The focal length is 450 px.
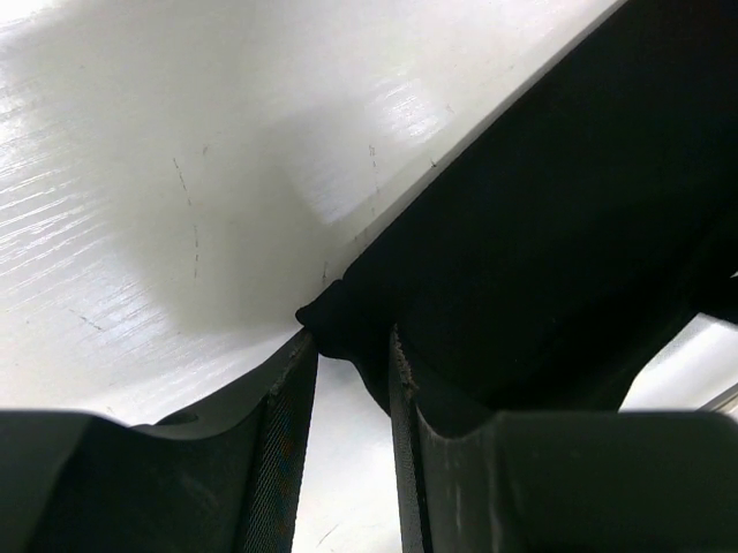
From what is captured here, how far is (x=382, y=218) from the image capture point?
147mm

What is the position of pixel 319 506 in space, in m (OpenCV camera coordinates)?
(-0.023, 0.105, 0.210)

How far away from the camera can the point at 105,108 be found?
0.103 metres

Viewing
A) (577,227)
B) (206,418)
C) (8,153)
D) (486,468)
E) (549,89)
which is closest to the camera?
(486,468)

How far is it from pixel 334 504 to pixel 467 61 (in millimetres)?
195

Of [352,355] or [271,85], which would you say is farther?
[352,355]

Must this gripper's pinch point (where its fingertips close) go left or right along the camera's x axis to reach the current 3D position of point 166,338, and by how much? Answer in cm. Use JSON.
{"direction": "left", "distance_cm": 5.6}

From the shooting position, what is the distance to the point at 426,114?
13.5 cm

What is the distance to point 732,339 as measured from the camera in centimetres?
30.4

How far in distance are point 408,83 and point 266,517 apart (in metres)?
0.113

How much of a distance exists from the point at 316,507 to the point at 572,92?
0.657ft

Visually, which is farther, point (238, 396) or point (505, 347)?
point (505, 347)

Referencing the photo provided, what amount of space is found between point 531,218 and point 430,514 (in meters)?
0.123

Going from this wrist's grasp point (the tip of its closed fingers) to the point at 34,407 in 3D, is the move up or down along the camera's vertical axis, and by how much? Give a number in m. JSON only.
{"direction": "down", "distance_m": 0.020}

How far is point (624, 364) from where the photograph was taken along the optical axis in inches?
8.26

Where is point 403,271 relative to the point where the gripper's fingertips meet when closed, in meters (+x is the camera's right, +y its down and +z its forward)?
(0.017, -0.020, 0.003)

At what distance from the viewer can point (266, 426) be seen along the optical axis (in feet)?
0.257

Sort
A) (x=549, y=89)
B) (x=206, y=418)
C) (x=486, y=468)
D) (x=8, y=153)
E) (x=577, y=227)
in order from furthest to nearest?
(x=577, y=227), (x=549, y=89), (x=8, y=153), (x=206, y=418), (x=486, y=468)

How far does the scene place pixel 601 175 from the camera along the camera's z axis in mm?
163

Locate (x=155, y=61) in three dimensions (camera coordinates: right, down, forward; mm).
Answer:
(-49, -50, 102)

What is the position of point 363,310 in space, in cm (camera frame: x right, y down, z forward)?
(-0.2, 1.0, 15.3)

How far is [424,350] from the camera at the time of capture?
0.555 feet

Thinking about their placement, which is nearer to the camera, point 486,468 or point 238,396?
point 486,468

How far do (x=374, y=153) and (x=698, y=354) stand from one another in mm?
280

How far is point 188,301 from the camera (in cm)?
13.4

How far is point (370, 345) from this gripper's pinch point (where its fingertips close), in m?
0.013

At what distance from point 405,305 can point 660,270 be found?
0.120 metres
